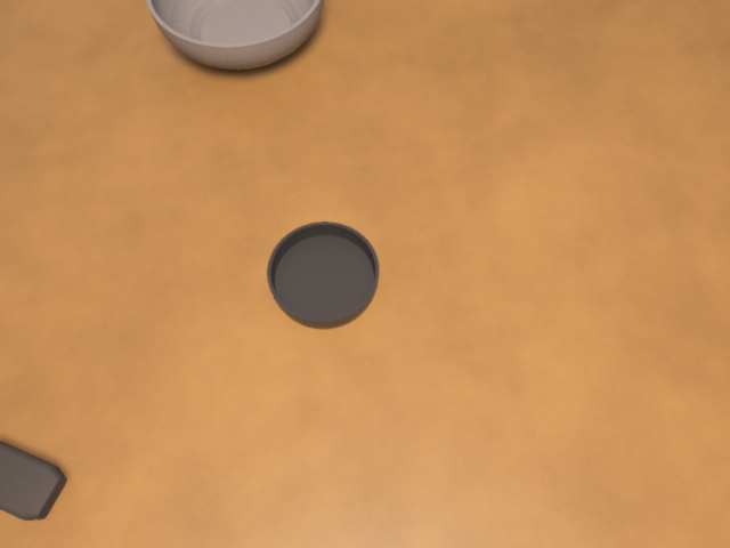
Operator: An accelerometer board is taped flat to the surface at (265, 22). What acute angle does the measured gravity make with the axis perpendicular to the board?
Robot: 0°
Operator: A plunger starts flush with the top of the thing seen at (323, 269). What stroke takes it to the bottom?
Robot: 1.0 cm
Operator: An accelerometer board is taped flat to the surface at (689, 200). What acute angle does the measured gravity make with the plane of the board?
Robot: 90°
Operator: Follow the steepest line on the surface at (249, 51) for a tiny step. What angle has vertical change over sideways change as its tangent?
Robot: 87°
